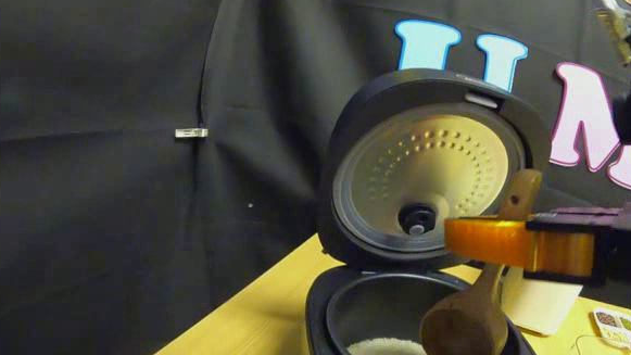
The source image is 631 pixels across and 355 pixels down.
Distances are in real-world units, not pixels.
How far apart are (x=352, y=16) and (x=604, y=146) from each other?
750mm

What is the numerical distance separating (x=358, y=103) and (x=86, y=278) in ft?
2.36

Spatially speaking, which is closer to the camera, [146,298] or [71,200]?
[71,200]

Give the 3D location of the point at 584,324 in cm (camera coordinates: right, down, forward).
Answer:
(58.7, 33.1, 51.6)

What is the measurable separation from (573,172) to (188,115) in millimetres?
1003

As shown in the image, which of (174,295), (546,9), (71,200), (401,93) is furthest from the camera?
(174,295)

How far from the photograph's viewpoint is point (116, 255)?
707 mm

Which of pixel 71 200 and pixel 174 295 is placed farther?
pixel 174 295

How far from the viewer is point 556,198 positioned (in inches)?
28.06

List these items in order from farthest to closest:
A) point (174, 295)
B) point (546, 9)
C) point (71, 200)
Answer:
point (174, 295), point (546, 9), point (71, 200)

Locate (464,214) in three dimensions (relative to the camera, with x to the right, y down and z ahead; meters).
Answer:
(0.168, 0.043, 0.364)

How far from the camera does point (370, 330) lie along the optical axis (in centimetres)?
37.5

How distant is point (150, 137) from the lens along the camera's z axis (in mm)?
769

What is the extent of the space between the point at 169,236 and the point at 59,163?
0.41 metres

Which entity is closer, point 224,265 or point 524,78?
point 524,78

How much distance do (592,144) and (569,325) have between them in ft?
1.63

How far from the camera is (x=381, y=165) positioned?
0.33 meters

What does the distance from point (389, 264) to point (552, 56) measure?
749mm

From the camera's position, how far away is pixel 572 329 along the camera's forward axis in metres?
0.50

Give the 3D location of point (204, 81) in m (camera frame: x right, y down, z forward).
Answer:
(-0.305, -0.310, 0.902)

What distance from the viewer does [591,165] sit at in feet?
2.19

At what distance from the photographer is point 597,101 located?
638 mm

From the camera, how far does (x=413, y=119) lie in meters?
0.29
